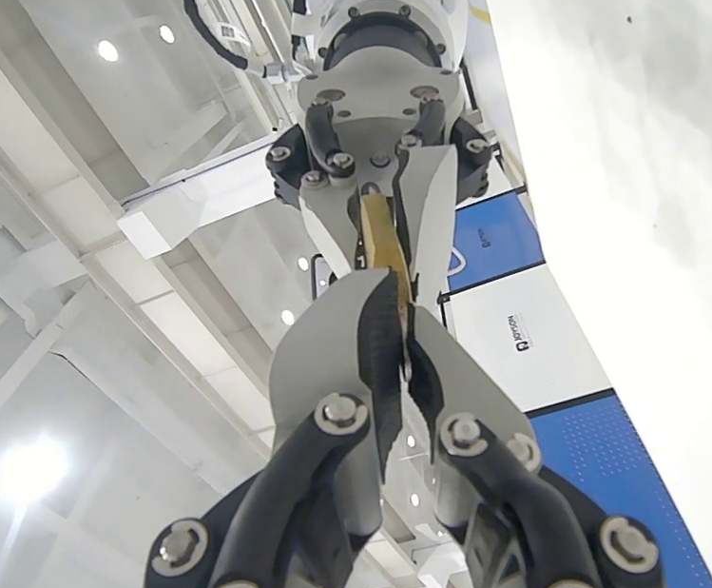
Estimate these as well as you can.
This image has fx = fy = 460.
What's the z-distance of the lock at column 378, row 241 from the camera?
It's about 14 cm away.
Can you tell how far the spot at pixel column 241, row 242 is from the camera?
Around 549 cm.
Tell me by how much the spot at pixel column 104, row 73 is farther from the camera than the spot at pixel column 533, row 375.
It's 157 cm deeper.
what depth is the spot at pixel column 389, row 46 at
23 cm, roughly.
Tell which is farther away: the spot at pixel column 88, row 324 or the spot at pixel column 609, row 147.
That would be the spot at pixel column 88, row 324.
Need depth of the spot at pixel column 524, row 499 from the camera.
Maybe 7 cm.
